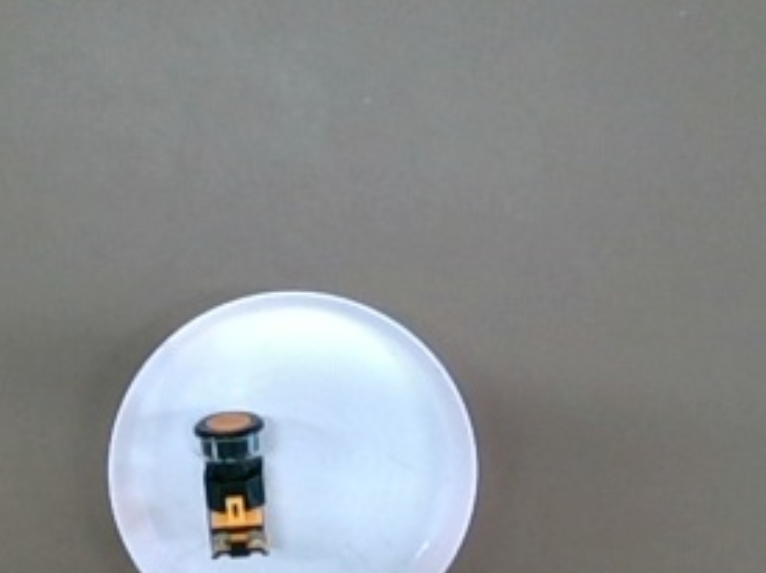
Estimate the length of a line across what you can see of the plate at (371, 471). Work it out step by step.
True span ~ 18.6 cm
Edges: (110, 471), (477, 471)
Span in the image = 477 - 110 = 367 px
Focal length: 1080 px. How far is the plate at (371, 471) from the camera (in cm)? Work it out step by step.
Distance from the camera = focal length * true span / span in the image = 1080 * 18.6 / 367 = 54.7 cm
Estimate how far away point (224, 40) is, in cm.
52.7
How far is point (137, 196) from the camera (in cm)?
53.8
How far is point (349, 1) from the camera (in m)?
0.52
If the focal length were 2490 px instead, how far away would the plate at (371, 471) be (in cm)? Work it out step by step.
Distance from the camera = focal length * true span / span in the image = 2490 * 18.6 / 367 = 126.2 cm
